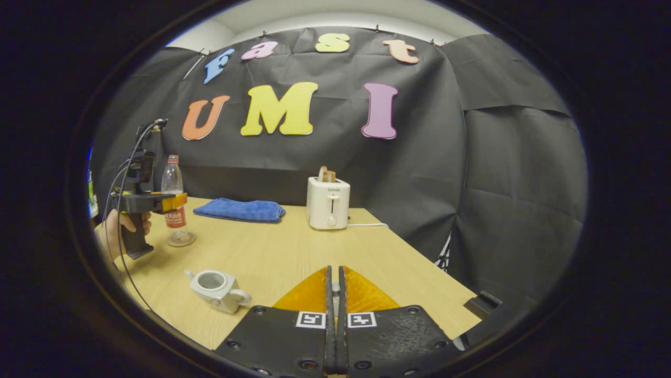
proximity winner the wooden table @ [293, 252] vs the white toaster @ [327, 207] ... the wooden table
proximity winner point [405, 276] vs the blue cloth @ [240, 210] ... point [405, 276]
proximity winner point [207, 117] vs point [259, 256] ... point [259, 256]
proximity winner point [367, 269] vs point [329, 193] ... point [367, 269]
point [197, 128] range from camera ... 64.4 centimetres
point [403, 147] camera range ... 71.8 centimetres
